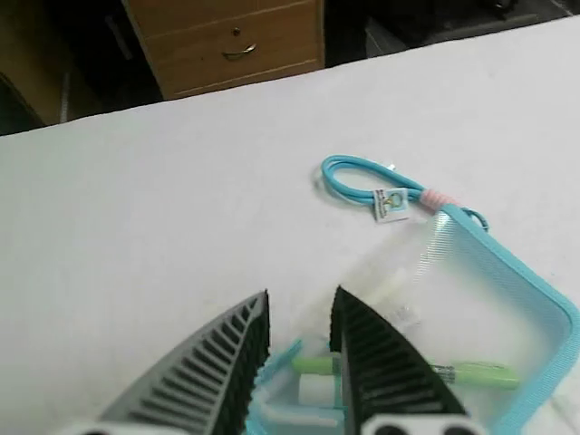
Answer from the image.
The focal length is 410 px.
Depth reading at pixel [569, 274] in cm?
30.0 cm
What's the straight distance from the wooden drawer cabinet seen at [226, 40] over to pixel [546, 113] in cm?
106.3 cm
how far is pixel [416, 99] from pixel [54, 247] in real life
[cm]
36.9 cm
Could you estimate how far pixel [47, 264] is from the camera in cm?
34.1 cm
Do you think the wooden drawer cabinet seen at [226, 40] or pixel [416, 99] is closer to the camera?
Pixel [416, 99]
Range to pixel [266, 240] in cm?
33.7 cm
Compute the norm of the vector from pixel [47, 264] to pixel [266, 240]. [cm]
18.3 cm
